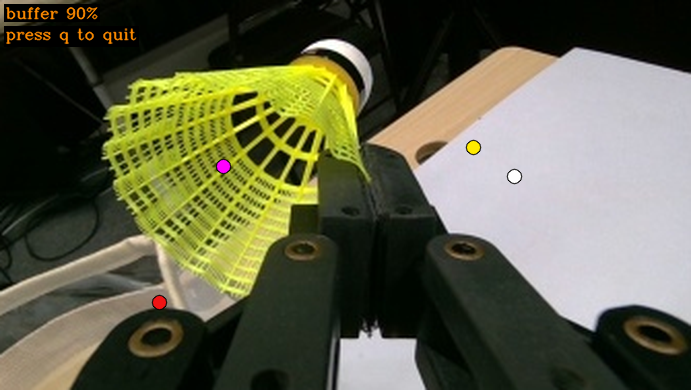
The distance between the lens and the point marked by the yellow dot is 19.1 inches.
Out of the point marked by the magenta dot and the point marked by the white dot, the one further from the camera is the point marked by the white dot.
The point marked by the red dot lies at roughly 8.5 inches from the camera.
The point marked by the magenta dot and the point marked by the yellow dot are 15.1 inches apart.
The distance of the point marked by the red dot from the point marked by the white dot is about 13.9 inches.
